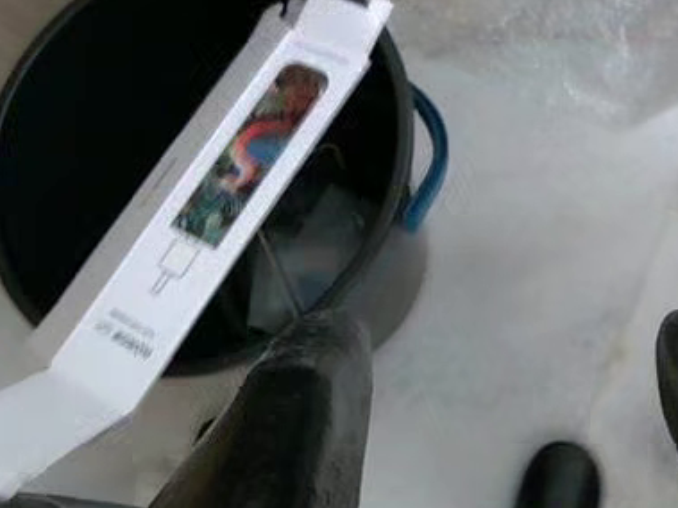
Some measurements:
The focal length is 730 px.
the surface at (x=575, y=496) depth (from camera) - 59.5 centimetres.
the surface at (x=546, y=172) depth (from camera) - 69.7 centimetres.
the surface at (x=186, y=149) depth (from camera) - 49.0 centimetres.
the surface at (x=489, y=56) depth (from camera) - 73.4 centimetres.
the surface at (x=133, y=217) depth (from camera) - 48.1 centimetres.
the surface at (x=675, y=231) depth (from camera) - 65.8 centimetres.
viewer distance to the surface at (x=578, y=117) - 69.9 centimetres.
